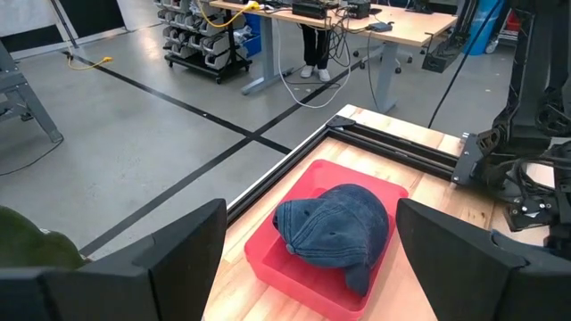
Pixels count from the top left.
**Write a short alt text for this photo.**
A robot gripper reaches toward a denim item in a pinkish-red tray on a wooden table.

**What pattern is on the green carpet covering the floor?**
The floor isn't green carpet; it's a smooth grey floor with dark lines across it.

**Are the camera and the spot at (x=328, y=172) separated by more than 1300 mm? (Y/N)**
N

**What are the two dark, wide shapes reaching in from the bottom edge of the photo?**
Gripper fingers

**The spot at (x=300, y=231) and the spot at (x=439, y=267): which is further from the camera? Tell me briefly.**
The spot at (x=300, y=231), it's more distant.

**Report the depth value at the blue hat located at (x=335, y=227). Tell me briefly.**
Close to 426 mm.

